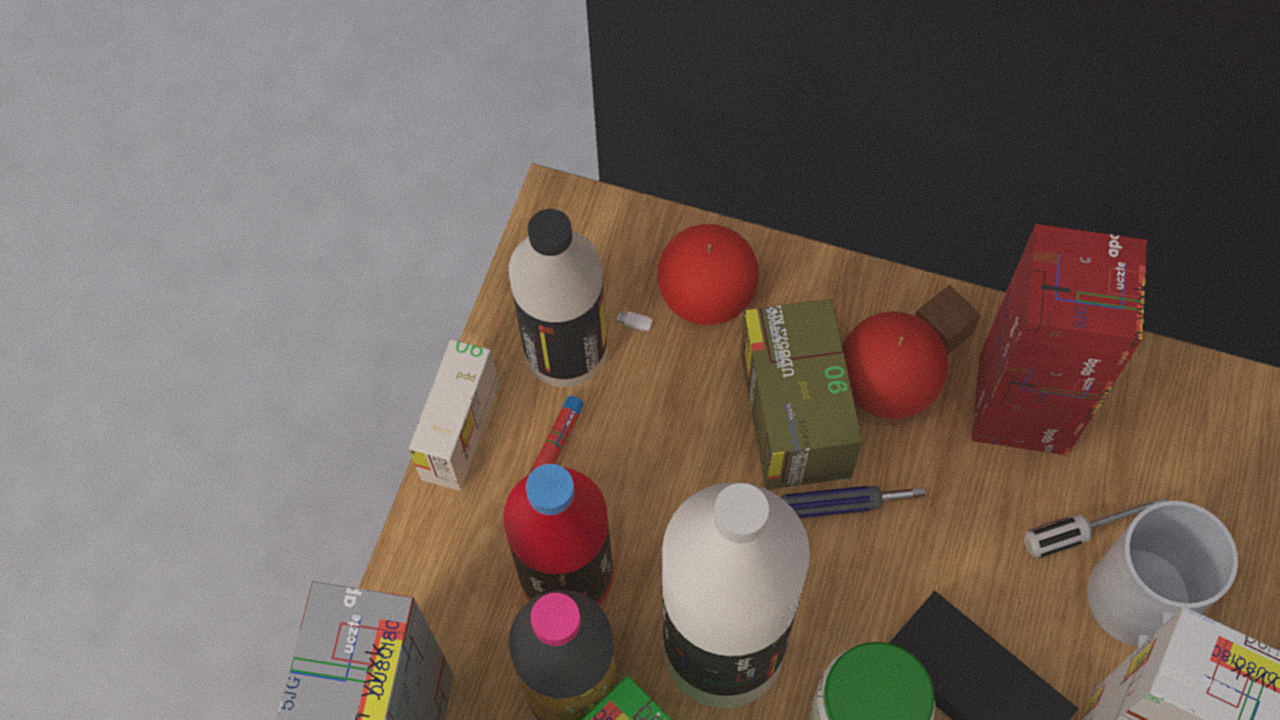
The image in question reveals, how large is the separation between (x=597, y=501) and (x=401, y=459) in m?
0.895

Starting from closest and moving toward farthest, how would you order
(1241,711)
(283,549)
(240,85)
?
(1241,711) < (283,549) < (240,85)

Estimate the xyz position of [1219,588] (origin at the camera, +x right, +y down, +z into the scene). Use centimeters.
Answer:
(39.6, 15.6, 109.5)

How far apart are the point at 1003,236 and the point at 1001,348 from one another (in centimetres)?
42.1

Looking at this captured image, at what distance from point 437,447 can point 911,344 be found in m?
0.357

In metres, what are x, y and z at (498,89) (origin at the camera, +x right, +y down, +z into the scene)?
(-0.189, -0.361, 2.140)

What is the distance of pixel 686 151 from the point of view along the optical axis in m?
1.586

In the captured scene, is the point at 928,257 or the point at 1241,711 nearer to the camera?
the point at 1241,711

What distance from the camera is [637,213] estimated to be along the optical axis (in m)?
1.321

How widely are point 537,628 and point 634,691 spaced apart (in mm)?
127

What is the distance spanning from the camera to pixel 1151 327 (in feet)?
5.264

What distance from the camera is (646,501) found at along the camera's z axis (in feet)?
3.996

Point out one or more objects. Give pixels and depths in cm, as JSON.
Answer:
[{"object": "bottle", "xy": [559, 533], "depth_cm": 104.4}, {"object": "mug", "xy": [1167, 564], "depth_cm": 118.8}]

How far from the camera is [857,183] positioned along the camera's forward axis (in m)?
1.539

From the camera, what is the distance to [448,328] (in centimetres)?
199.5

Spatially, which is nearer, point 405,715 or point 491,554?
point 405,715

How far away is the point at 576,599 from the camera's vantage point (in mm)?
1035

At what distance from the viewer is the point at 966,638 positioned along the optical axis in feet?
3.739
